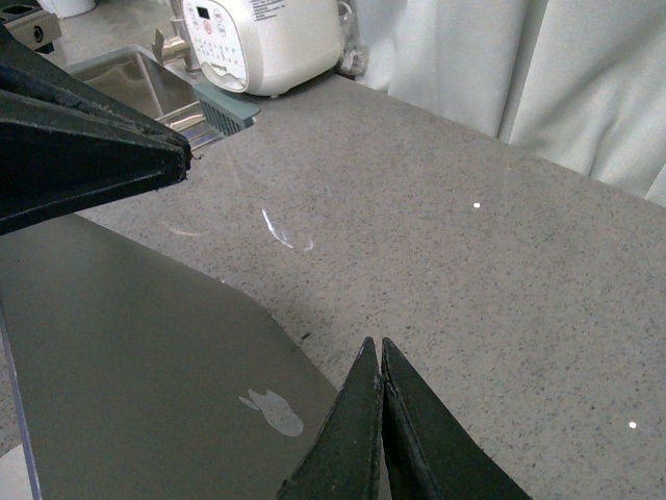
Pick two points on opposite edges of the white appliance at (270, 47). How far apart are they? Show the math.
Actual span ≈ 23.8 cm
Opposite edges: (193, 47), (341, 47)
Span in pixels = 341 - 193 = 148 px
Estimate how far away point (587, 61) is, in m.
0.395
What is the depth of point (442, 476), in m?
0.062
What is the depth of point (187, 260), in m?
0.424
